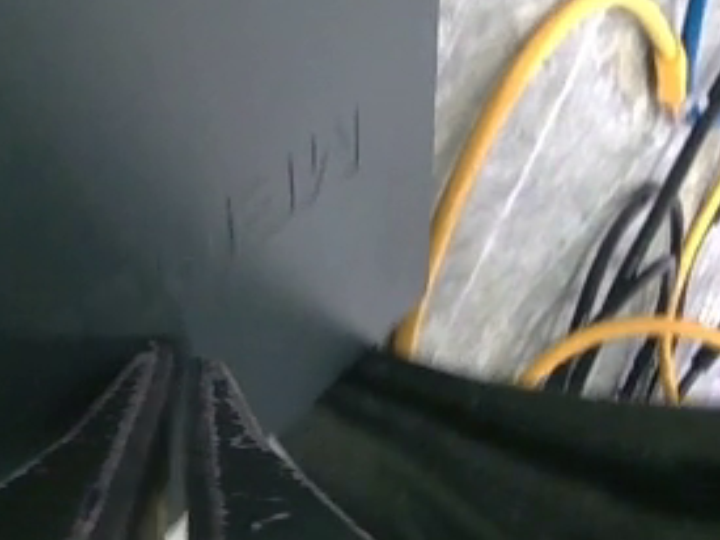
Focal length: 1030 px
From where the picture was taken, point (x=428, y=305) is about 29 cm away.
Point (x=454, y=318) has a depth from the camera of 31 cm.
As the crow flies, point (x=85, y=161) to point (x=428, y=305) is 17 cm.
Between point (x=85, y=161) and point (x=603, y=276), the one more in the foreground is point (x=85, y=161).
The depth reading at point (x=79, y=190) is 12 cm.
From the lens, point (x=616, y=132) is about 37 cm away.
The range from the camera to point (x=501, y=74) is 27 cm.
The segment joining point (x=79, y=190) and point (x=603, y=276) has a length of 28 cm.
